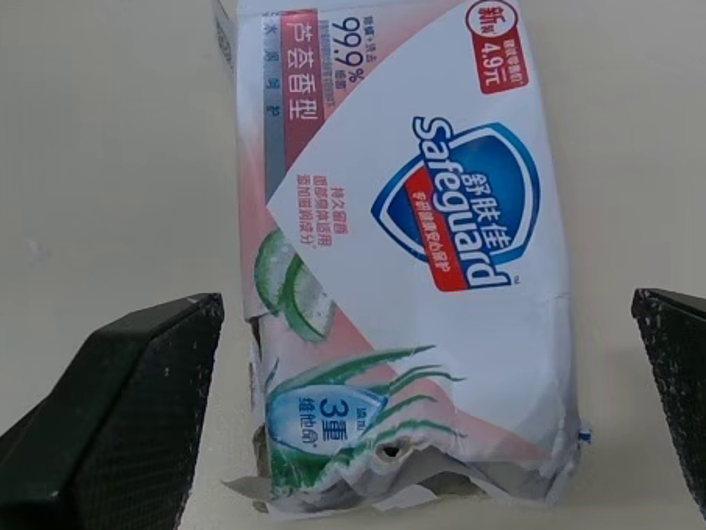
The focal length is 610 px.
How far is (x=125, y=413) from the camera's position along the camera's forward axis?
6.6 centimetres

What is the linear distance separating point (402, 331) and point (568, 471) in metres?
0.031

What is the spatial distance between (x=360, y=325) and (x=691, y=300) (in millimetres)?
50

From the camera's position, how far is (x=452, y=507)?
0.100 meters

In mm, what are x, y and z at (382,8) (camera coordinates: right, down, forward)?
(6, -51, 122)

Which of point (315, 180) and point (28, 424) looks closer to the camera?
point (28, 424)

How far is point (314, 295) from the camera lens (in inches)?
3.84

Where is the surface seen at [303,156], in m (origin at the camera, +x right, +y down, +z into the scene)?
(-0.009, -0.019, 0.106)

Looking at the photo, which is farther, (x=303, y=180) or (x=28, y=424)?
(x=303, y=180)

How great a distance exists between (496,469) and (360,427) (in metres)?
0.020

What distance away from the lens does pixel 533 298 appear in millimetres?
93

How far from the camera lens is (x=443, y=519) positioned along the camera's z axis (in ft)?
0.324

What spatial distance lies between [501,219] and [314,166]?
0.108 feet

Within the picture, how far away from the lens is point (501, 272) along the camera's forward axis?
0.096 meters

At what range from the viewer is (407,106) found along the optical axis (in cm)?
11.1

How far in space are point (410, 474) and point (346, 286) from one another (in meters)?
0.030

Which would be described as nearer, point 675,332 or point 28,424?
point 28,424

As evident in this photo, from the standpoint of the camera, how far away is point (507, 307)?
93 millimetres

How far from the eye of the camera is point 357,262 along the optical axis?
0.098 m

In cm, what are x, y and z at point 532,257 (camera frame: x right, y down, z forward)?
(2.9, -0.1, 9.6)

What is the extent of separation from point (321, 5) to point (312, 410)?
0.081m
